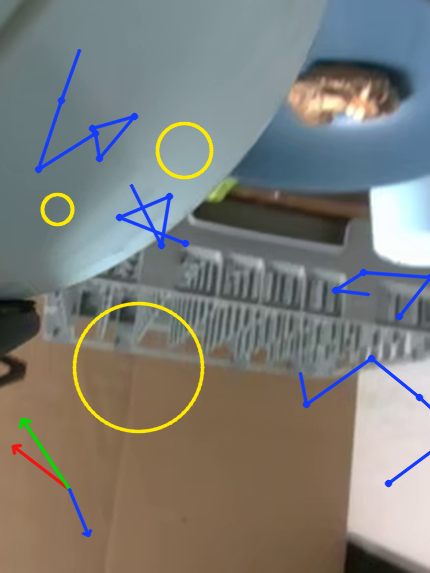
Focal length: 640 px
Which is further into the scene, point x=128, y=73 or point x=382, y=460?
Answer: point x=382, y=460
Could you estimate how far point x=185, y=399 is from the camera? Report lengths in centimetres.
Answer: 113.5
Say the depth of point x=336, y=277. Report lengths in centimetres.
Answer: 59.1
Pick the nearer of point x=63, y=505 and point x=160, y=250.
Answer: point x=160, y=250
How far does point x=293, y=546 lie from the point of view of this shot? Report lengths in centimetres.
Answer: 110.7
